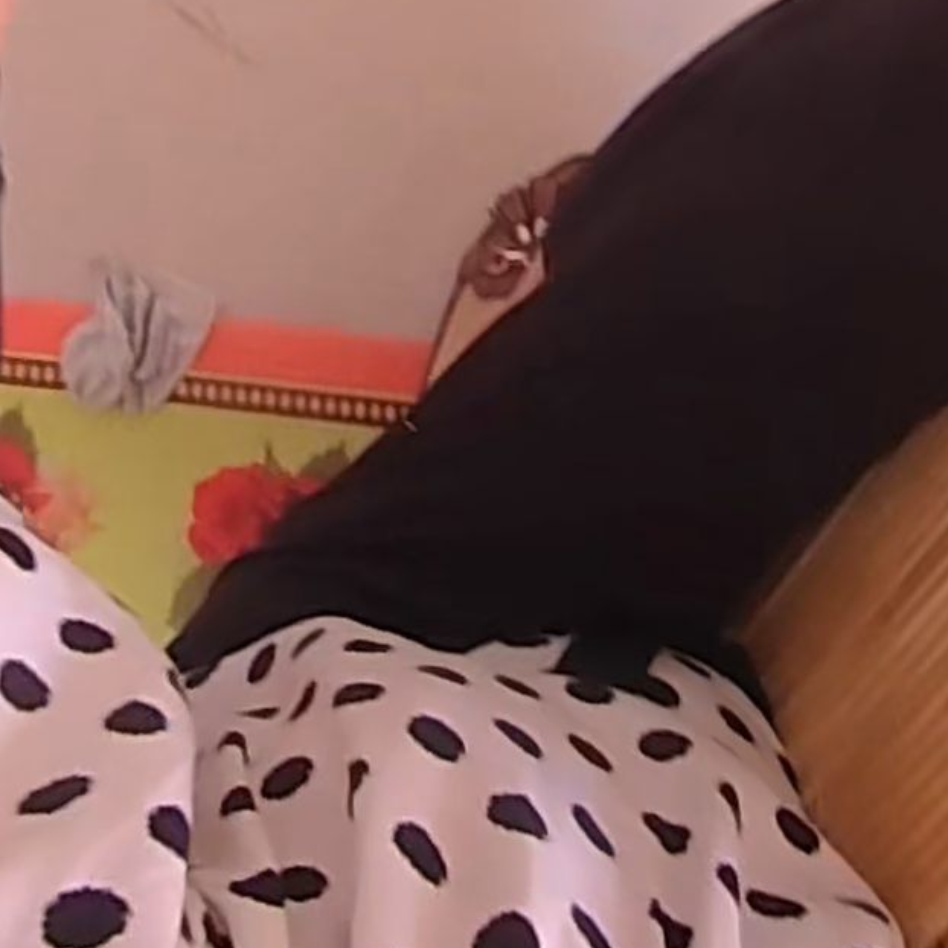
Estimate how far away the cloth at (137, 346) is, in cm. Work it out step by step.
Edges: (159, 277), (102, 409)
Real size ≈ 10.0 cm
Size in pixels = √((159 - 102)² + (409 - 277)²) = 144 px
Focal length ≈ 1180 px
Depth = focal length × real size / size in pixels = 1180 × 10.0 / 144 = 81.9 cm
